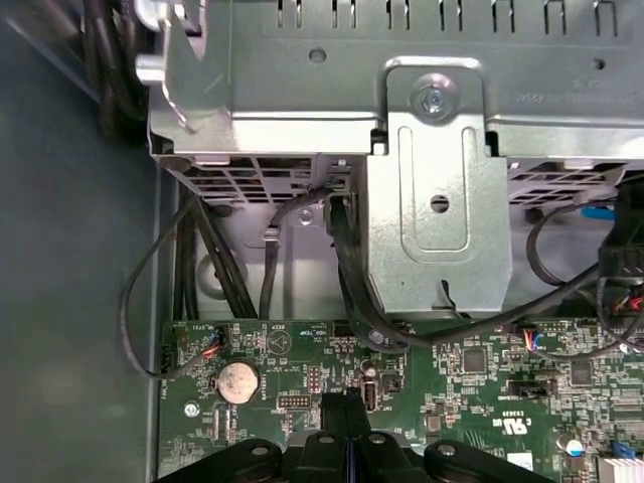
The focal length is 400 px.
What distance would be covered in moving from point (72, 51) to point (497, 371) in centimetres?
23.1

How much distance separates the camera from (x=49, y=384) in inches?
4.76

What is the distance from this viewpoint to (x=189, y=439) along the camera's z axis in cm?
20.0

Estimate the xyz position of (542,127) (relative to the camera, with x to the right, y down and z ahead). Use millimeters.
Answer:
(78, -42, 139)

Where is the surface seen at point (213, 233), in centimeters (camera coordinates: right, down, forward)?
(-5.7, -0.6, 21.5)

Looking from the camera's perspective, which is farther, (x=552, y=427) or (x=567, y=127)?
(x=552, y=427)

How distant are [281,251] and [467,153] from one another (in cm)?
12.1

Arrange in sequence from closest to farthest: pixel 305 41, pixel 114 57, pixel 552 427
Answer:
pixel 114 57, pixel 305 41, pixel 552 427

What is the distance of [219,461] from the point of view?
0.314 ft

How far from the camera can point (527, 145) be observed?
0.454 feet

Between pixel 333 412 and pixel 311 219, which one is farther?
pixel 311 219

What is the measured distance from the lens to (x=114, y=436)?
0.161m

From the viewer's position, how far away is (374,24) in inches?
5.49

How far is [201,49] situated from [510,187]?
147 mm

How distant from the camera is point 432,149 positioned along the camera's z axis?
135mm

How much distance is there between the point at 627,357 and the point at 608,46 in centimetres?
16.3

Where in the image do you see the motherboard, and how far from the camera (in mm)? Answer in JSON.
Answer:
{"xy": [453, 372], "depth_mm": 209}

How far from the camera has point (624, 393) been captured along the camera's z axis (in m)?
0.211
